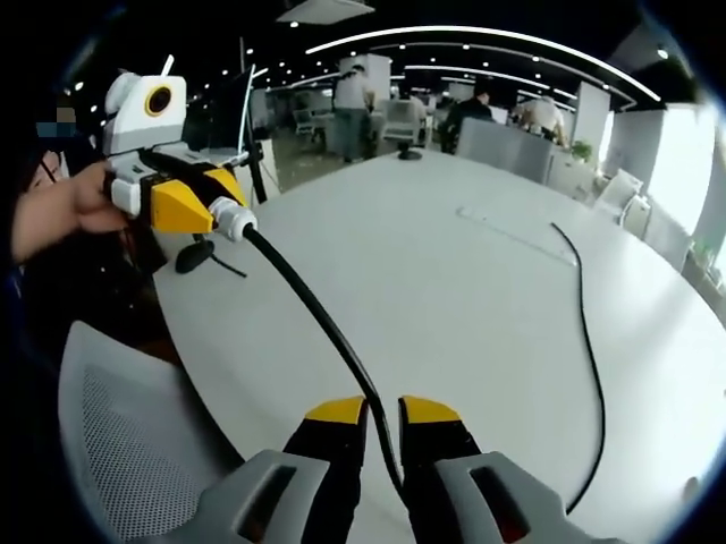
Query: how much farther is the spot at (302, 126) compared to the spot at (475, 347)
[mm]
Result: 3438
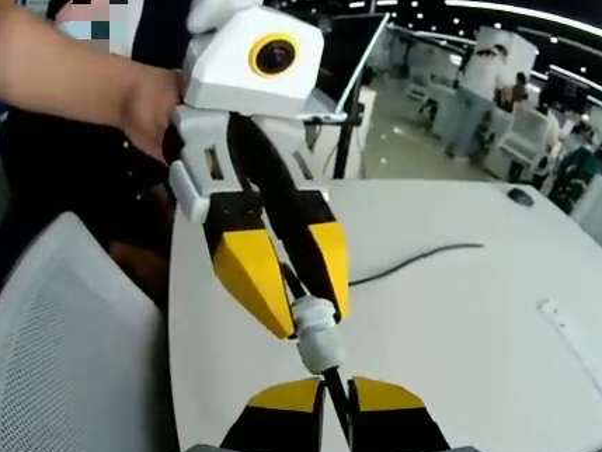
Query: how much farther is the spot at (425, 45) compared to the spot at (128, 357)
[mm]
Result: 3819
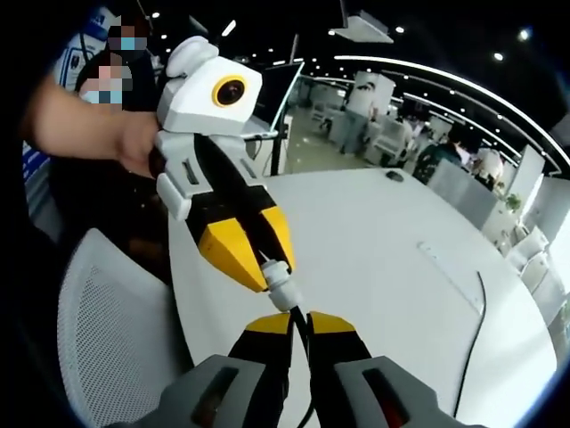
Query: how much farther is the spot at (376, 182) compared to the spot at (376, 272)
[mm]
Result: 380
